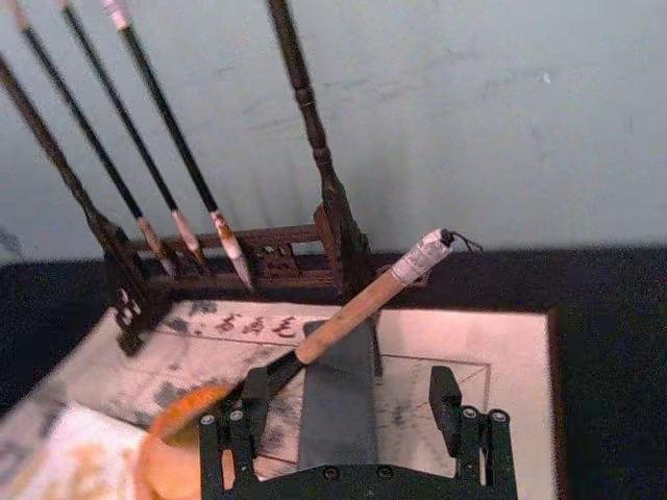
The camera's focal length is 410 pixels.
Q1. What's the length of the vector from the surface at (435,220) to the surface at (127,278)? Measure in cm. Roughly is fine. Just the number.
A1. 32

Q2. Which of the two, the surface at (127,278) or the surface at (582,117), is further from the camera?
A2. surface at (127,278)

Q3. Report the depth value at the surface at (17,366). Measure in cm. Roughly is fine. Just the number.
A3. 48

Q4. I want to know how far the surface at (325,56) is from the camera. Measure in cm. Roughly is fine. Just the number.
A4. 35

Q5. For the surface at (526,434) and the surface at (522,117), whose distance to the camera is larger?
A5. surface at (522,117)

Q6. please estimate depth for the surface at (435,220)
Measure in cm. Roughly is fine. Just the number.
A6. 42

